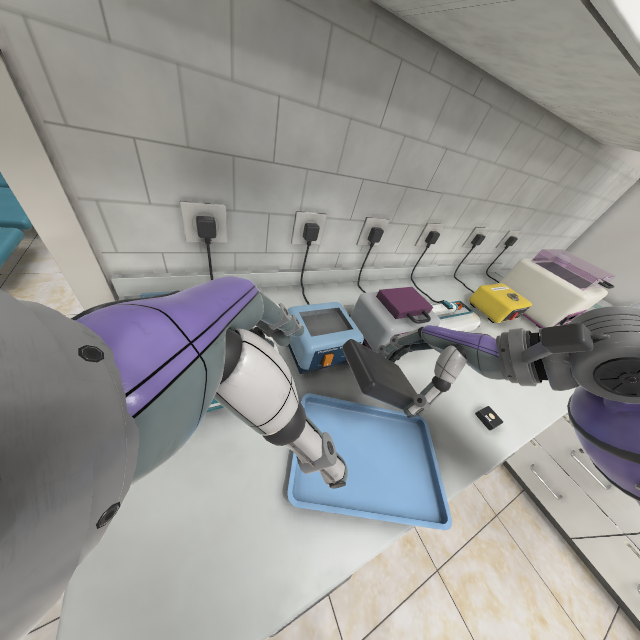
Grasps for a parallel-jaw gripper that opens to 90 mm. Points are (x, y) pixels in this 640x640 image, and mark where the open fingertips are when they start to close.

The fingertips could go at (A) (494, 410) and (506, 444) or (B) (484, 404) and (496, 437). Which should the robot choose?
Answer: B

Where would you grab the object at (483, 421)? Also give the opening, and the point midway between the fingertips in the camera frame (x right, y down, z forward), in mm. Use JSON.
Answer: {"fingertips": [[479, 403], [496, 435]], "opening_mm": 70, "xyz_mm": [366, 216, 504]}

